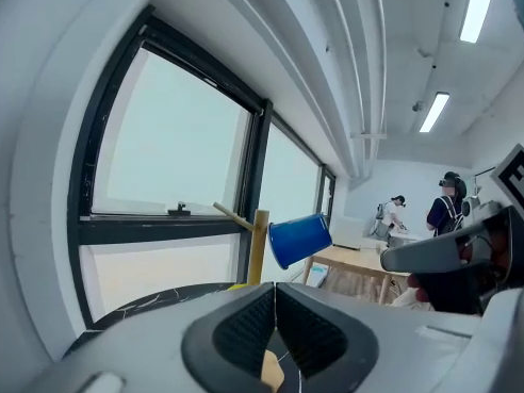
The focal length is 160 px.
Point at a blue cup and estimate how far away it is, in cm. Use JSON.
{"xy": [295, 240], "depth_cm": 20.3}
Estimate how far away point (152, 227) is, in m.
0.560
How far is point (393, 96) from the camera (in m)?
2.268
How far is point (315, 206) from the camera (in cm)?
253.1
